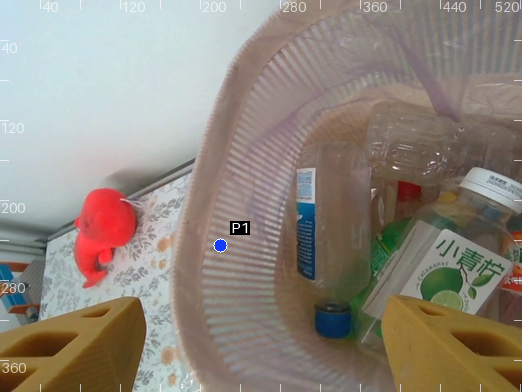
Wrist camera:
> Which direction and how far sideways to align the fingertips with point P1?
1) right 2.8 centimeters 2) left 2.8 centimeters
2) left 2.8 centimeters
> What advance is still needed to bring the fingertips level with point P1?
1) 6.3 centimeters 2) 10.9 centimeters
2) 10.9 centimeters
